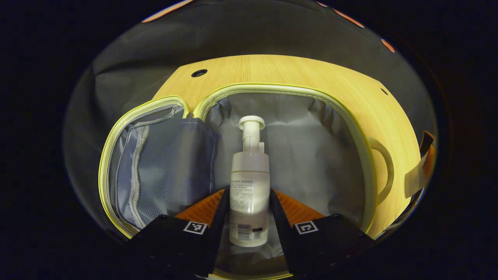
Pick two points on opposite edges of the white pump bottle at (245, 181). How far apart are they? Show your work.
True size ≈ 4.3 cm
Edges: (230, 181), (270, 181)
Size in the image = 270 − 230 = 40 px
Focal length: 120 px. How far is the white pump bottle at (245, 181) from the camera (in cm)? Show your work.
Distance = focal length × true size ÷ size in the image = 120 × 4.3 ÷ 40 = 12.9 cm
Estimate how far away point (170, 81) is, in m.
0.336
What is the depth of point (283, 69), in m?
0.323
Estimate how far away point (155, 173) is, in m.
0.161
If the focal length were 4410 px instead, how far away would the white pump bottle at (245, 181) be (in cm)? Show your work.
Distance = focal length × true size ÷ size in the image = 4410 × 4.3 ÷ 40 = 474.1 cm
